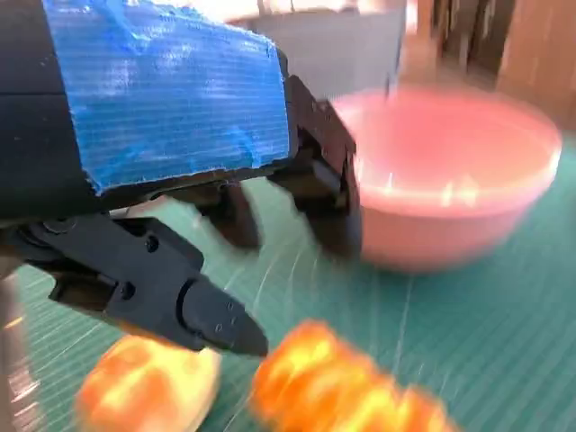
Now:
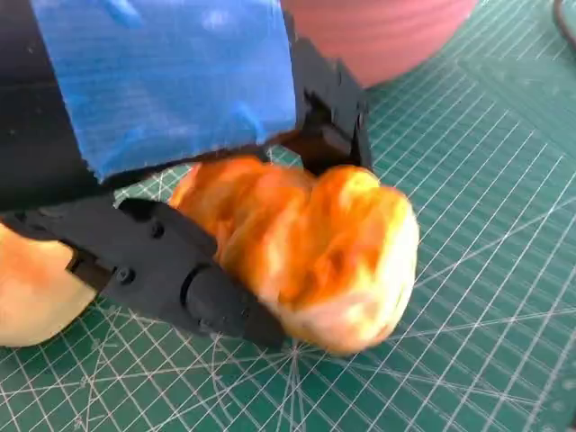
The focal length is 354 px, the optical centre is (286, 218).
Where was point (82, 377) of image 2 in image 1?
out of view
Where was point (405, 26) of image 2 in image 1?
[462, 235]
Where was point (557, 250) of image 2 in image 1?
out of view
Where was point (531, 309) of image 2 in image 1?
out of view
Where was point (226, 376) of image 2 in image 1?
out of view
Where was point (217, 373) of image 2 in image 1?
out of view
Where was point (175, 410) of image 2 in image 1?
out of view
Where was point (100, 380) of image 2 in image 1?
out of view
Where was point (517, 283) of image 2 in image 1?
out of view
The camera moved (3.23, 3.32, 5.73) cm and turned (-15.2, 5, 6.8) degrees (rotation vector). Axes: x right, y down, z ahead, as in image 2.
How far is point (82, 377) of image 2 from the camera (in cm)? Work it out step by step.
In image 1: out of view, so can't triangulate
Depth by eye ≈ 15.1 cm
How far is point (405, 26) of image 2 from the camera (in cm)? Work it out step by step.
In image 1: (462, 235)
Lens distortion: small
With the camera's turn undone = (462, 235) rotated by (15.2, -5, -6.8) degrees = (425, 122)
Shift in y = 122 − 26 = 96 px
Pixels from centre = 122 − 218 = -96 px
Depth = (focal length × move down − pixels from centre × move ahead) / shift = (354 × 3.32 − (-96) × 5.73) / 96 = (1175.28 − (-550.08)) / 96 = 1725.36 / 96 = 18.0 cm
